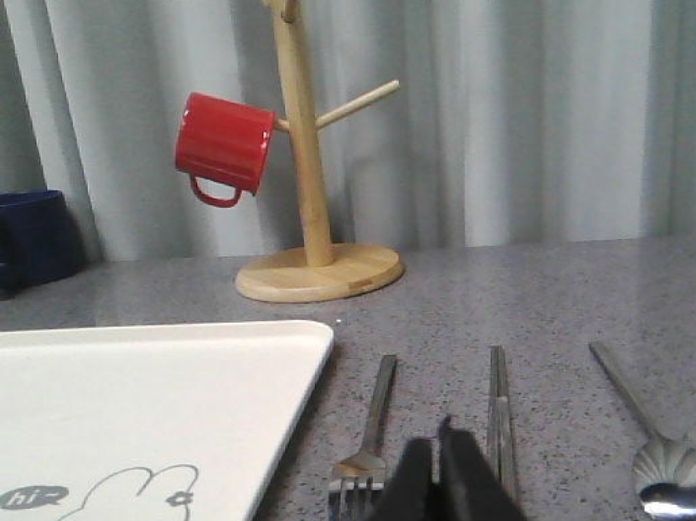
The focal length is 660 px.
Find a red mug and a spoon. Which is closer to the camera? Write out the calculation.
Red mug: at (223, 138), depth: about 52.0 cm
Spoon: at (680, 486), depth: about 27.5 cm
Comparison: 27.5 < 52.0
Closer to the camera: spoon
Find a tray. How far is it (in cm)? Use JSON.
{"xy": [145, 432], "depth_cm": 35.5}
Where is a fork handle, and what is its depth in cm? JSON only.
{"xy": [388, 361], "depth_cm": 42.4}
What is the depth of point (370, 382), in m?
0.399
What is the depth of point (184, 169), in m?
0.538
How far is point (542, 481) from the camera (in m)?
0.296
